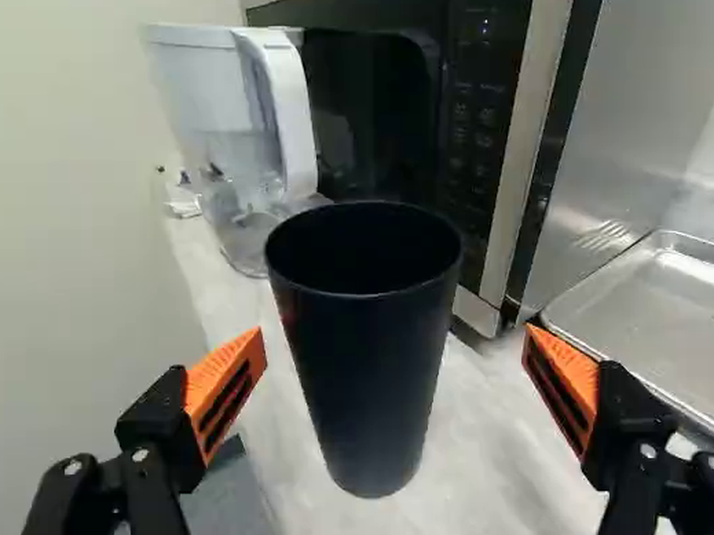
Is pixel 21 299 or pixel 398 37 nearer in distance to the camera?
pixel 398 37

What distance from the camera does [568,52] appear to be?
157 mm

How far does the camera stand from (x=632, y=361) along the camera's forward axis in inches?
10.71

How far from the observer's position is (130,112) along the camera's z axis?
62.7cm

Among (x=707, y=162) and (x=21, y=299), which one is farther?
(x=21, y=299)

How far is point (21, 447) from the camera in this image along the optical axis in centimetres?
82.0

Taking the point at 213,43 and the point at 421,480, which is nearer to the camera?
the point at 421,480

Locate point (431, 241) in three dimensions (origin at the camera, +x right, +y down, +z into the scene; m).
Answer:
(0.040, -0.014, 0.173)

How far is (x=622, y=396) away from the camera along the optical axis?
0.351ft

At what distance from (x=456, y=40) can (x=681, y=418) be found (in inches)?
12.70

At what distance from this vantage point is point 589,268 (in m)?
0.326

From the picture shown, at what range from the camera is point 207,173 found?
1.158 feet

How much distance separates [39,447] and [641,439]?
3.905ft

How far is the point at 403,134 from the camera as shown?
0.917ft

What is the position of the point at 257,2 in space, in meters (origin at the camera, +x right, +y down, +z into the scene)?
(-0.128, -0.346, 0.433)

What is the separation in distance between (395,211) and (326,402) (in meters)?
0.105

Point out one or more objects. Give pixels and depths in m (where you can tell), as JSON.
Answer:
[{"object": "microwave", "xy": [501, 112], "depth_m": 0.193}, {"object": "counter", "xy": [480, 517], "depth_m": 0.194}, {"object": "black cup", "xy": [368, 366], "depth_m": 0.134}, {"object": "water pitcher", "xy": [246, 112]}]

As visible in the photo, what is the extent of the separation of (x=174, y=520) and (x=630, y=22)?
0.305m
